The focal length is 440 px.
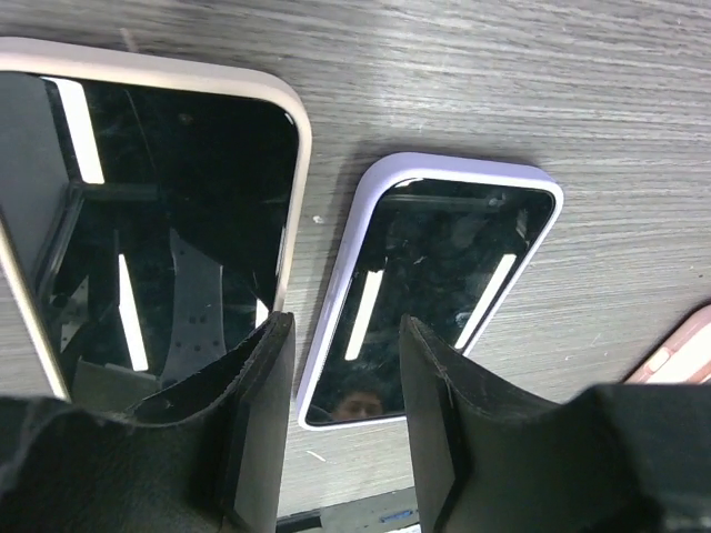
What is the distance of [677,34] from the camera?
0.13m

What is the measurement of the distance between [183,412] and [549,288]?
19.0cm

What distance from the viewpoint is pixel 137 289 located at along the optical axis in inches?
5.05

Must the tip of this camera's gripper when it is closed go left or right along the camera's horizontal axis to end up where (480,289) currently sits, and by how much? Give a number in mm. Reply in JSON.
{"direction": "right", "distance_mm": 53}

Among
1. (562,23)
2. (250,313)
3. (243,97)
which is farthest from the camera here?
(250,313)

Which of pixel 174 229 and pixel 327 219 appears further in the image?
pixel 327 219

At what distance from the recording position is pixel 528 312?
0.22 meters

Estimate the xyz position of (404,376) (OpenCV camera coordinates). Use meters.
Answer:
(0.014, 0.032, 0.130)

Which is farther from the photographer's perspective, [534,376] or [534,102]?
[534,376]

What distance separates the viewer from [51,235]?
4.31 inches

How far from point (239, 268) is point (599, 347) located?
0.24 m

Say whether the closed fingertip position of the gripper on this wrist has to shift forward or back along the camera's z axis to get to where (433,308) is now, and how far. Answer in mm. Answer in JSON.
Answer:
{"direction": "forward", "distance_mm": 27}

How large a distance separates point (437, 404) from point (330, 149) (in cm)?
7.8

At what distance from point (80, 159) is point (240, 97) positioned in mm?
39

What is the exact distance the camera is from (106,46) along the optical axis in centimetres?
9.4

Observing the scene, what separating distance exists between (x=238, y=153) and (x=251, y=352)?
0.159ft

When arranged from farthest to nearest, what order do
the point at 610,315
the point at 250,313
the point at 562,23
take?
the point at 610,315 > the point at 250,313 > the point at 562,23

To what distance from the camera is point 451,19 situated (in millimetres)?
111

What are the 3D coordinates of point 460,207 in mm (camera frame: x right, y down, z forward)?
(34, -20, 142)

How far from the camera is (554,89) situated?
0.438 feet

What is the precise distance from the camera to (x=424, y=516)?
98 mm

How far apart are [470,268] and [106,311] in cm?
12.5

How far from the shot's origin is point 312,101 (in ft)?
0.38

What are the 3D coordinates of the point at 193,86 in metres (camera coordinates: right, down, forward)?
(-0.035, -0.040, 0.094)

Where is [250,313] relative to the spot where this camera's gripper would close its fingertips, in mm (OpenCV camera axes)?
(-33, -3, -1)

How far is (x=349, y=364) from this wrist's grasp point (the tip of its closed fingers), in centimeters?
4.5
